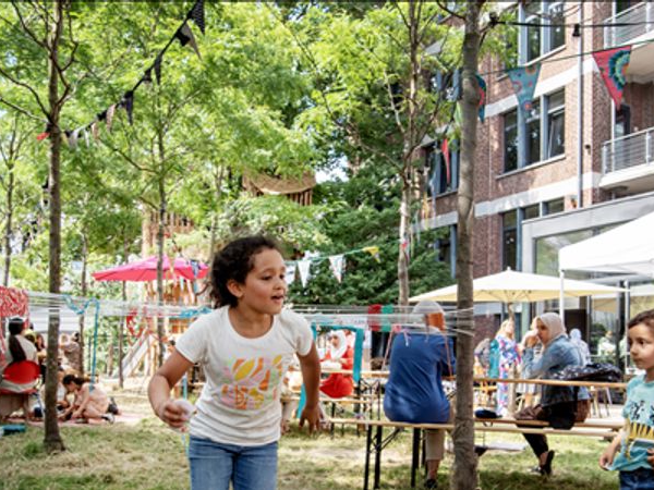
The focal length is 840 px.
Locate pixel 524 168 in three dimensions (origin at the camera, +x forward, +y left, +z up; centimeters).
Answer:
(2402, -566, 220)

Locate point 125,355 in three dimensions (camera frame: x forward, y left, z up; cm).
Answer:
(2496, 589, -324)

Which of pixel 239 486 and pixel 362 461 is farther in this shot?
pixel 362 461

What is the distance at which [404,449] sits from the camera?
9516 mm

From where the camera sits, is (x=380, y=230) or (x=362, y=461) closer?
(x=362, y=461)

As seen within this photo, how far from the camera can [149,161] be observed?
16552 millimetres

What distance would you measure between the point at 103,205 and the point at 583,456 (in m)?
13.5

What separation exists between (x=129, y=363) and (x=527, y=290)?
12.7 m

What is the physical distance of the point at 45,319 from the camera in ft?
35.5

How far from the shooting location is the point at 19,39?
32.2ft

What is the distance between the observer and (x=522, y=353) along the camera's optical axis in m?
13.6

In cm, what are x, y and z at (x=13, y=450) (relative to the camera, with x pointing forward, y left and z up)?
(888, 325, -213)

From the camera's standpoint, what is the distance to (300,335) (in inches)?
148

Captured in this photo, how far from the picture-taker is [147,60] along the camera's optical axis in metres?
13.7

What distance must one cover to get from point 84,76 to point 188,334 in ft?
25.0

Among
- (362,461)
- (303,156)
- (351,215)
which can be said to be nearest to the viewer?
(362,461)

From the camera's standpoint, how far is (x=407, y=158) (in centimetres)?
1320

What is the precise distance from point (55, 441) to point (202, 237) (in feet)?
40.9

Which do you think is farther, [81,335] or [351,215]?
[351,215]

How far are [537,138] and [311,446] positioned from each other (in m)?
16.5

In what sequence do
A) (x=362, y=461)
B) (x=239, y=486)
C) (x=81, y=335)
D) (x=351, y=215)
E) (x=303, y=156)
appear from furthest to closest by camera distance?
(x=351, y=215) > (x=303, y=156) > (x=81, y=335) > (x=362, y=461) > (x=239, y=486)

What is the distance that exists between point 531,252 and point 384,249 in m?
4.46

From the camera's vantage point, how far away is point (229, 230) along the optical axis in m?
20.1
